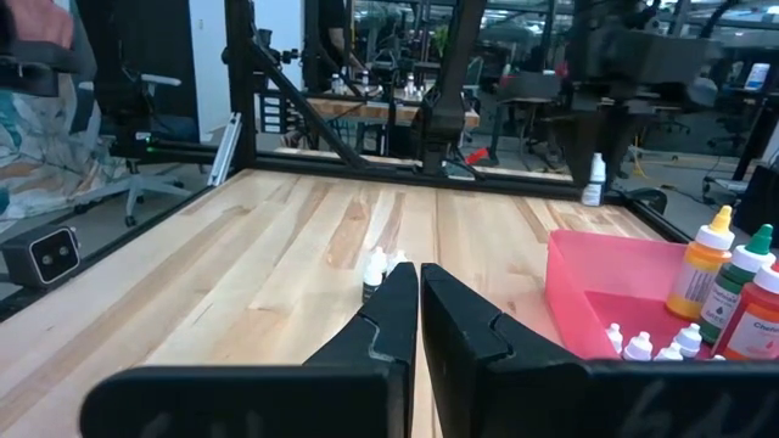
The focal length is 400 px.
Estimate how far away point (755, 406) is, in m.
0.04
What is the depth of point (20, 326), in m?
0.33
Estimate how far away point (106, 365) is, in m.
0.29
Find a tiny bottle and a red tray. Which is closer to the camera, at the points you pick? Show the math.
Tiny bottle: pixel (593, 190), depth ≈ 36.1 cm
Red tray: pixel (610, 273), depth ≈ 43.8 cm
Comparison: 36.1 < 43.8
Answer: tiny bottle
